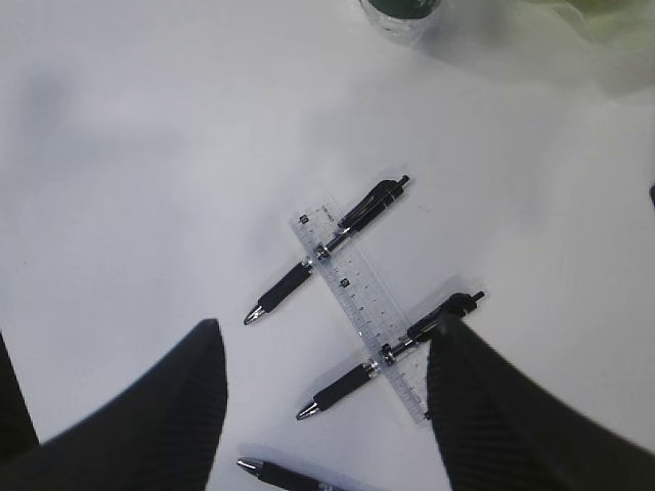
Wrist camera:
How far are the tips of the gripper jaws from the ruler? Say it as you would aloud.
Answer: twenty-two centimetres
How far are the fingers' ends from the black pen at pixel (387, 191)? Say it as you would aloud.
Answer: twenty-three centimetres
